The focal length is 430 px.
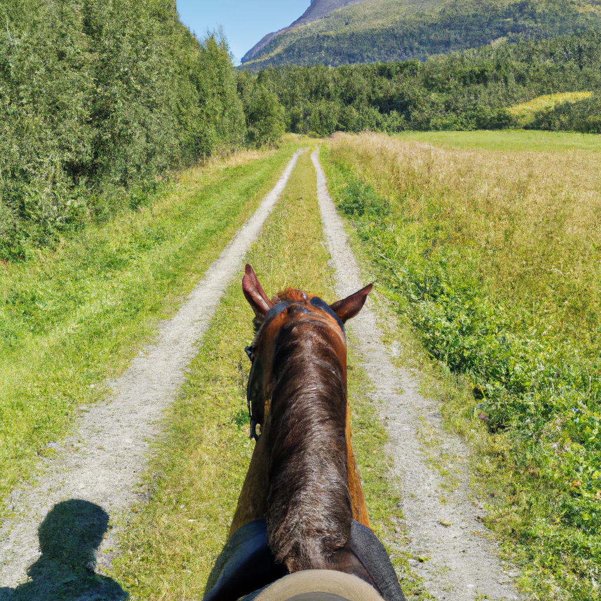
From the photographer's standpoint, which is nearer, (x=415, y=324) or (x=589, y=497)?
(x=589, y=497)

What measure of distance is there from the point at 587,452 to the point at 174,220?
12839mm

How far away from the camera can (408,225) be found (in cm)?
1186

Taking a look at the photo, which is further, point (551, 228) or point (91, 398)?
point (551, 228)

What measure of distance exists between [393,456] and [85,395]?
152 inches

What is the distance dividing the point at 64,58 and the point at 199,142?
1434 centimetres

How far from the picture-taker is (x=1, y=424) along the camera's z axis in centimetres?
473

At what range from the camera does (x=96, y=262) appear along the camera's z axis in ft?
33.1

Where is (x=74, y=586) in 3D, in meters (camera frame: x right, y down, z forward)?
(-1.60, 2.02, 3.03)

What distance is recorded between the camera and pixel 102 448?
4.56m

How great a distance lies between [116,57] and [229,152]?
17437 mm

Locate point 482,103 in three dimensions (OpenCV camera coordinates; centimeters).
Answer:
(3308, -3585, 7769)

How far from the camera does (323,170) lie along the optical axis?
27.2 metres

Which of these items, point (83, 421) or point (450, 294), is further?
point (450, 294)

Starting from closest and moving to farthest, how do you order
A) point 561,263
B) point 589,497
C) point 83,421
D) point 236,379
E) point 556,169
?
point 589,497
point 83,421
point 236,379
point 561,263
point 556,169

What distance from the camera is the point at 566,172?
1526cm

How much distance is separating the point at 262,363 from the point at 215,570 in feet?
2.79

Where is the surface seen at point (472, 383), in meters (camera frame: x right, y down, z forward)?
(2.24, 1.08, 5.57)

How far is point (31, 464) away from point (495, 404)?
504 centimetres

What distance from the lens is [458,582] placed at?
3.07 m

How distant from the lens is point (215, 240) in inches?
486

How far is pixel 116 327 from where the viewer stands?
722 centimetres

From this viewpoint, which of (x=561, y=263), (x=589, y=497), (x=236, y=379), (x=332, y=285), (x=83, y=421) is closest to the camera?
(x=589, y=497)
